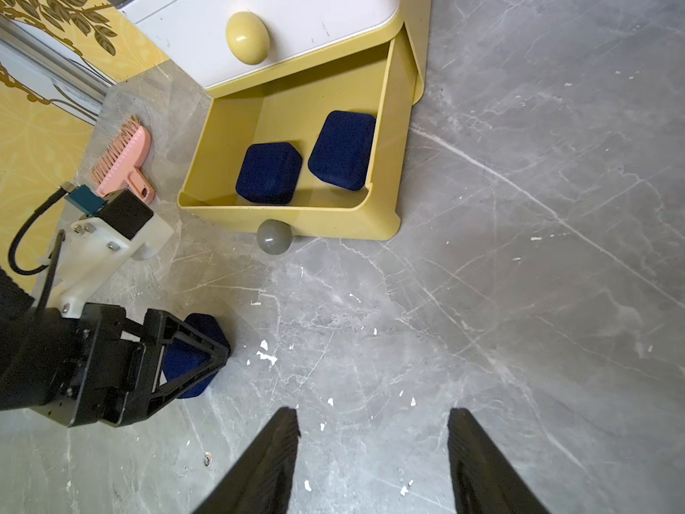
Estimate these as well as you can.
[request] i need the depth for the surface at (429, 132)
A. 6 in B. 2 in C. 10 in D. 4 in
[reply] C
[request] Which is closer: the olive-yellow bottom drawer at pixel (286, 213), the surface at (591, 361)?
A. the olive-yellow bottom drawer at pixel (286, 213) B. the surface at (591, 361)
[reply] B
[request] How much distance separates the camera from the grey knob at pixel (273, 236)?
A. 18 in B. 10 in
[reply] B
